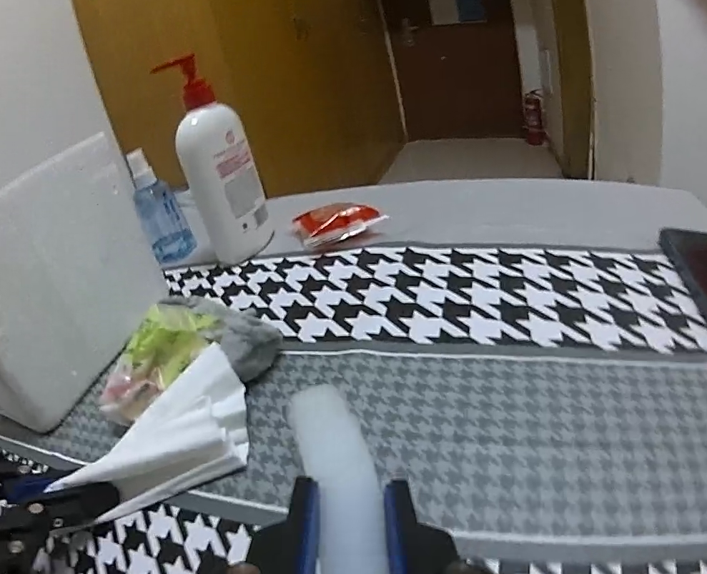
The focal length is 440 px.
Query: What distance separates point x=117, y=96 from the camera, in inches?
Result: It's roughly 55.6 inches from the lens.
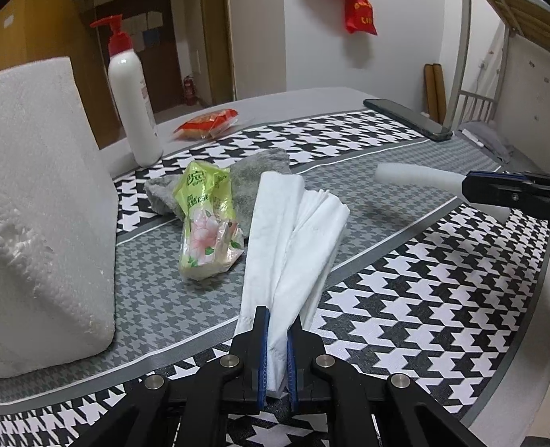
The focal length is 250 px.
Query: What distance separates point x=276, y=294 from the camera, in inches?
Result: It's roughly 4.5 inches from the lens.
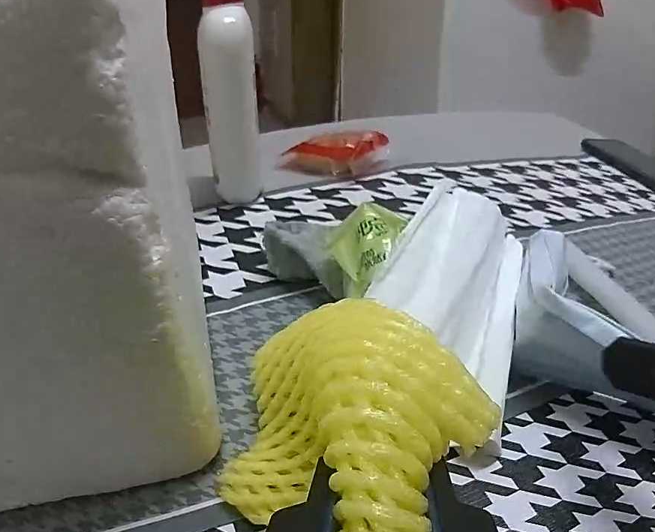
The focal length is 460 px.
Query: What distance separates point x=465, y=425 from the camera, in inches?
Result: It's roughly 4.2 inches from the lens.
